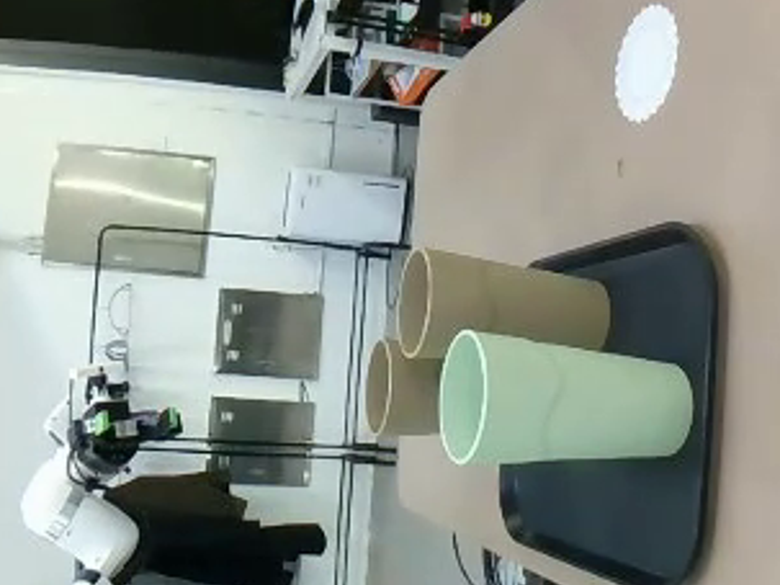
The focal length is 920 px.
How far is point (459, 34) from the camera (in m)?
3.198
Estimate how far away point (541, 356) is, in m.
0.580
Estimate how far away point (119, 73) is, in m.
4.371
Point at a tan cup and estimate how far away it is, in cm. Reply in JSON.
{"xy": [446, 292], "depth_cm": 68.0}
